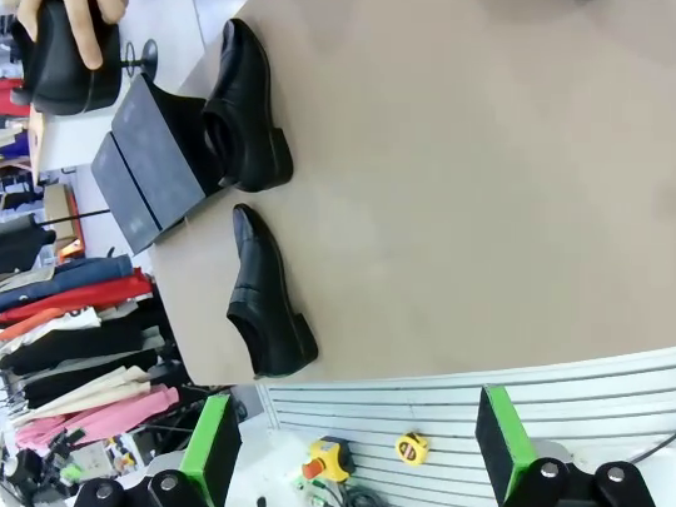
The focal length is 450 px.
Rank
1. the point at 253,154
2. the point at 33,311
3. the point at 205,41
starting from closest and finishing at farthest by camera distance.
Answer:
the point at 253,154 < the point at 33,311 < the point at 205,41

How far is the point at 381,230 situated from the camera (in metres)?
0.532

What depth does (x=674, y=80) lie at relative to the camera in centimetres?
26.8

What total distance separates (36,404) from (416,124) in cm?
192.8

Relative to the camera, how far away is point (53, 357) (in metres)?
1.593

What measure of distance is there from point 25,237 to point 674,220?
2264mm

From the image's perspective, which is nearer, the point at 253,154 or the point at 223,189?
the point at 253,154

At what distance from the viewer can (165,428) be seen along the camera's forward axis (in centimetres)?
327.1

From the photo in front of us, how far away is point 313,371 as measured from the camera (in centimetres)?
69.8

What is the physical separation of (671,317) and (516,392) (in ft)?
1.037

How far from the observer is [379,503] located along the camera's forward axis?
866mm

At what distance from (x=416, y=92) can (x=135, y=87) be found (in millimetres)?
510

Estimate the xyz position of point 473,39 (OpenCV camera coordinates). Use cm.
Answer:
(12.9, -20.7, 39.0)

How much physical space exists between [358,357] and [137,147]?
0.557 m

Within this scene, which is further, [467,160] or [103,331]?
[103,331]

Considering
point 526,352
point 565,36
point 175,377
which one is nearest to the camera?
point 565,36

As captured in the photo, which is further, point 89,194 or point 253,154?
point 89,194

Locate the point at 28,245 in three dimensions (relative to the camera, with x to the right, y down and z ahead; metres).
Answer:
(-1.440, -0.049, 1.762)

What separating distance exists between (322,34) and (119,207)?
66.8cm

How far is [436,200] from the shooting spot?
468 mm

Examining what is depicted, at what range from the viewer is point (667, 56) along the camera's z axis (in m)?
0.266

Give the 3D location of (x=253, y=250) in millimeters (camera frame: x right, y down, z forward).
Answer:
(-126, -4, 665)

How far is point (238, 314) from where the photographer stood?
2.163 ft
